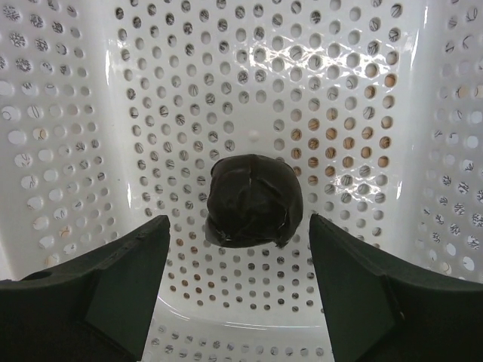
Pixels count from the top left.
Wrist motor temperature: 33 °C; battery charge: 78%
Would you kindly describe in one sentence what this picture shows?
A dark, rounded object sits in a white container full of small holes, with two black gripper fingers reaching in from the bottom of the view.
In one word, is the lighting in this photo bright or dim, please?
Dim
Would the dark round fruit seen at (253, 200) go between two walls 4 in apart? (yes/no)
yes
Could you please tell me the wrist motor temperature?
33 °C
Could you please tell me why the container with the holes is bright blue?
The container with the holes is actually white, not bright blue.
